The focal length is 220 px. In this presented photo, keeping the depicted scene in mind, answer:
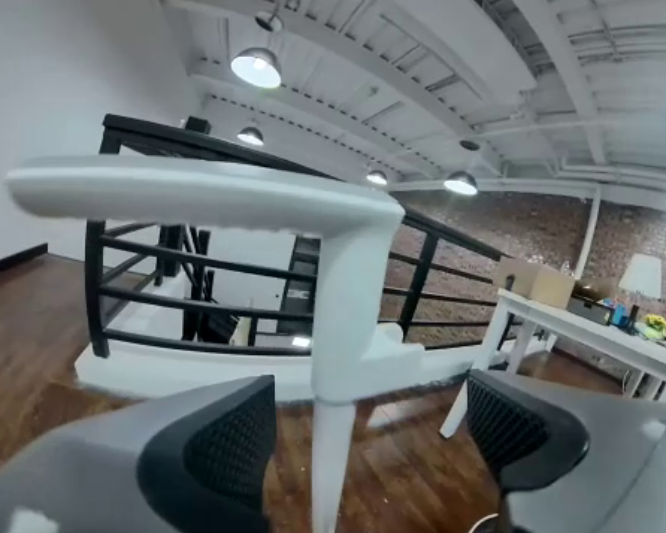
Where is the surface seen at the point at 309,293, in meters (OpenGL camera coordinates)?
(-0.738, -0.843, -7.135)

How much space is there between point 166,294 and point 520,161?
530.1 centimetres

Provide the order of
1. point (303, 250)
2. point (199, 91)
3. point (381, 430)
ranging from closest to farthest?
point (381, 430), point (199, 91), point (303, 250)

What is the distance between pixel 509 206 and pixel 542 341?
2.438 metres

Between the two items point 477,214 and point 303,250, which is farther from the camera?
point 303,250

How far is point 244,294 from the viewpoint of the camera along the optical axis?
5.758 m

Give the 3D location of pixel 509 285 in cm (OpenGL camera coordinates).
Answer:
(70.3, -7.9, -73.3)

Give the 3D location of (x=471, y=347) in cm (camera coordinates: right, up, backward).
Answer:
(112.7, -68.3, -158.9)

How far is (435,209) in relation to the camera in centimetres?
498.4

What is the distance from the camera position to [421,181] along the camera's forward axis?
5440mm

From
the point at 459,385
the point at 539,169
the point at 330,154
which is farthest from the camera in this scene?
the point at 330,154

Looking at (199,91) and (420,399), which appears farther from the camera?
(199,91)

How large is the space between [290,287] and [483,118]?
6.226m

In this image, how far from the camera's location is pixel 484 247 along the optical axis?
1275mm

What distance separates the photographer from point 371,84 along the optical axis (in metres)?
2.818

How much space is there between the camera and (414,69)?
85.19 inches

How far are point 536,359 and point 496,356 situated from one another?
45.03 inches

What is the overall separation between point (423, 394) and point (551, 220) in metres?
3.575

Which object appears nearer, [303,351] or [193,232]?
[303,351]

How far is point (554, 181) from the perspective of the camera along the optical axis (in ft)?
7.873

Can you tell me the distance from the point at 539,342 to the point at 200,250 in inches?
198.60

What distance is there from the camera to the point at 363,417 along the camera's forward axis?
955mm

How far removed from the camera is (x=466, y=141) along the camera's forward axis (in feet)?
8.334
